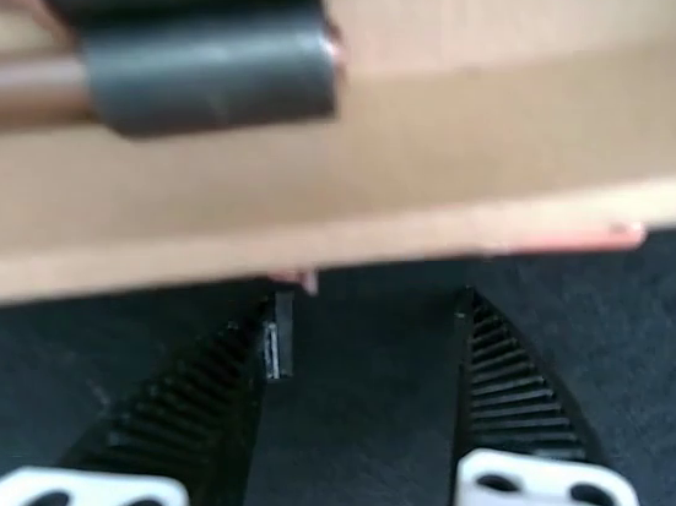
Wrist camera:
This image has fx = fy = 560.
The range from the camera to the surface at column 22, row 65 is 82 mm.
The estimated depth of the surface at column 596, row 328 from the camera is 123 mm.
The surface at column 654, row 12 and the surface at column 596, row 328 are 66 mm apart.
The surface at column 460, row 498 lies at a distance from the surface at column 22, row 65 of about 86 mm.
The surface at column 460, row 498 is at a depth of 73 mm.
